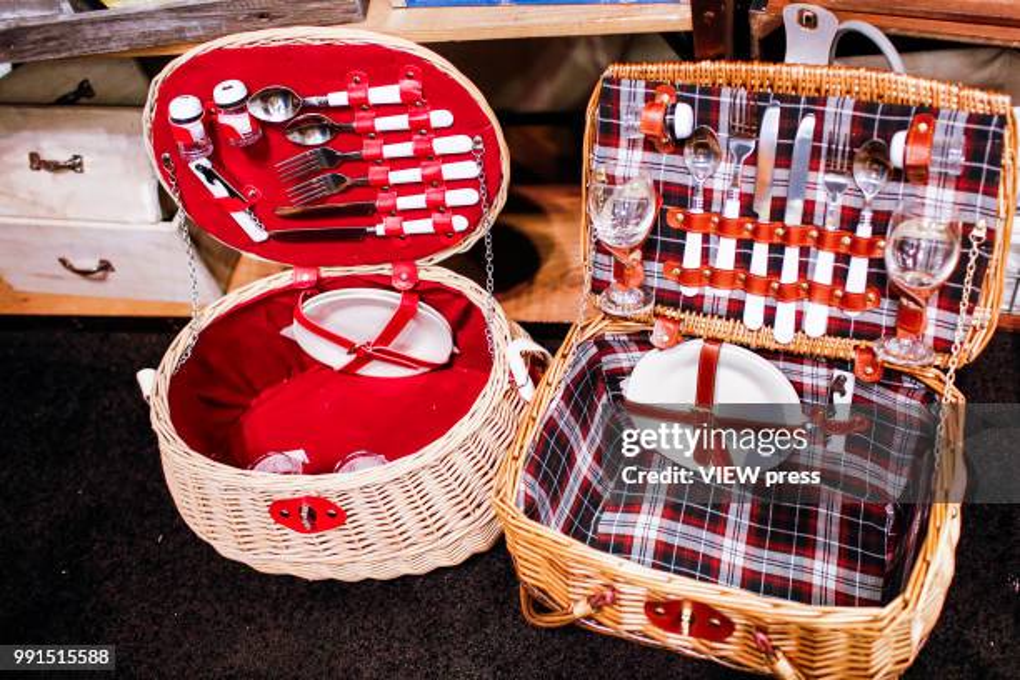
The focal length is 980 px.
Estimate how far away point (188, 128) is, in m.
1.305
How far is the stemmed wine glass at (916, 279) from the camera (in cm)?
111.8
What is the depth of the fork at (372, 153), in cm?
136.9
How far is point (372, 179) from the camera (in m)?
1.390
